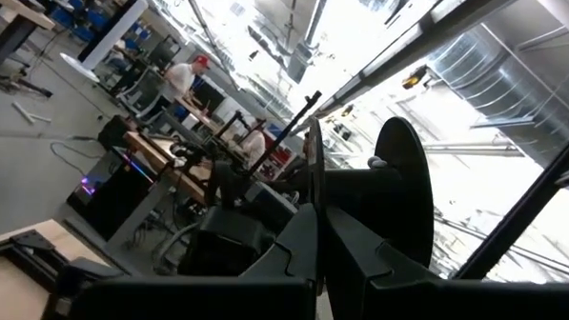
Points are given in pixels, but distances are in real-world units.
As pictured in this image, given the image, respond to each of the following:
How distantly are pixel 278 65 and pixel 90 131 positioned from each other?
329.0 cm

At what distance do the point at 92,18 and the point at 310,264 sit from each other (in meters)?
5.72

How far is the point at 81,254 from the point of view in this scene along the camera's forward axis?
2.357 feet

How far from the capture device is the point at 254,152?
13.424ft

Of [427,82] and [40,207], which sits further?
[427,82]

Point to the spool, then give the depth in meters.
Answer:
[397, 204], 0.131 meters

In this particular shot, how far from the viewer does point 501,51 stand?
244.5 centimetres

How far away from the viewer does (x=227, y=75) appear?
566.8 cm

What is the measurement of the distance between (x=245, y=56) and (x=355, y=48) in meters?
2.29

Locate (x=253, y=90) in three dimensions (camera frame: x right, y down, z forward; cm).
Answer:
(-57.8, -127.4, 572.6)

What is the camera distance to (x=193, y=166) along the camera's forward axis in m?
2.35

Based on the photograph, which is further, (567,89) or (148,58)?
(148,58)

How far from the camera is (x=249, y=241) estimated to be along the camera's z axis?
0.21 metres

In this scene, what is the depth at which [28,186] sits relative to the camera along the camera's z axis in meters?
2.14

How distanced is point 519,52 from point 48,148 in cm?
414.9

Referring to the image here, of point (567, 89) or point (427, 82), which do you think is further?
point (427, 82)

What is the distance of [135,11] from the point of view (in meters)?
3.06

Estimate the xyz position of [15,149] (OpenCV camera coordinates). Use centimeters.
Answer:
(-210.3, -8.5, 240.2)
